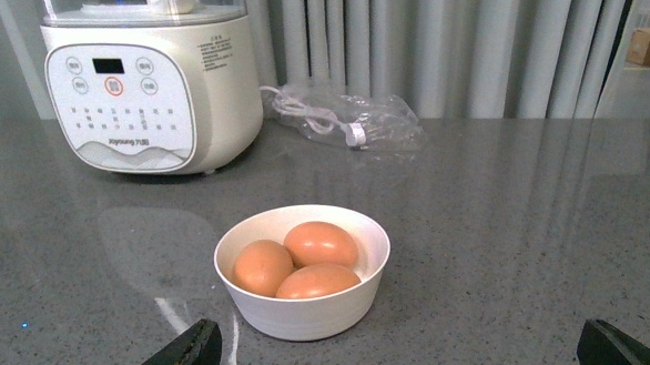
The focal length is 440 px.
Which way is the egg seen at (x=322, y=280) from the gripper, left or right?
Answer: Left, judging by the image.
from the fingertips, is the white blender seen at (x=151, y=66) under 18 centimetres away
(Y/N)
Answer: N
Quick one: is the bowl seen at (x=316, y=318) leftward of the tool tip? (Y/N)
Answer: Y
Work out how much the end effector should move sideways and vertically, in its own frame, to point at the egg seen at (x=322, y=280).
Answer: The alignment correction needed for the egg seen at (x=322, y=280) in the gripper's frame is 2.9 centimetres to the left and 9.2 centimetres down.
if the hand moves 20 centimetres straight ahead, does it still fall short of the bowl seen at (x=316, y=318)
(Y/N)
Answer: N
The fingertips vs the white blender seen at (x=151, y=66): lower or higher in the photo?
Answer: In the photo, the fingertips appear lower than the white blender seen at (x=151, y=66).
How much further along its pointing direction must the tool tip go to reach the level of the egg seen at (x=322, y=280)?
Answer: 14.6 centimetres ahead.
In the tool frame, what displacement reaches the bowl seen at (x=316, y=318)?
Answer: It's 3.2 centimetres to the left, 10.9 centimetres down and 12.9 centimetres forward in the gripper's frame.
